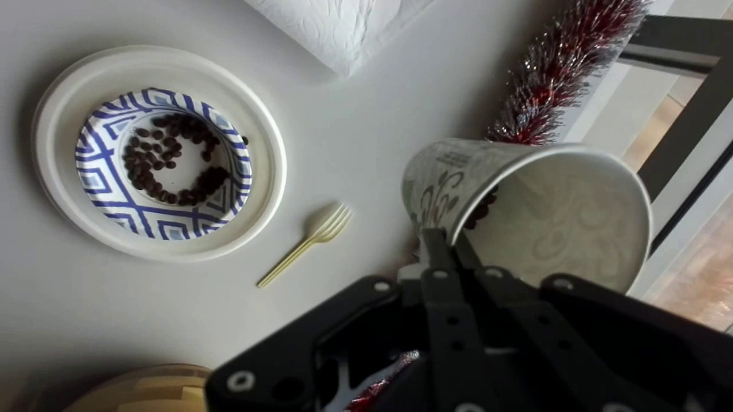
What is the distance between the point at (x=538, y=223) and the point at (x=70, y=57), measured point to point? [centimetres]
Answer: 40.2 centimetres
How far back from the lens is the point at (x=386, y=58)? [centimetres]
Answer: 42.9 centimetres
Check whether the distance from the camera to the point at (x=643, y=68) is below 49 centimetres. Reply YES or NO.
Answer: NO
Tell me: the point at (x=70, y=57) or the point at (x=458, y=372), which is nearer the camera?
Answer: the point at (x=458, y=372)
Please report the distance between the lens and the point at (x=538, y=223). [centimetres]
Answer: 22.2 centimetres
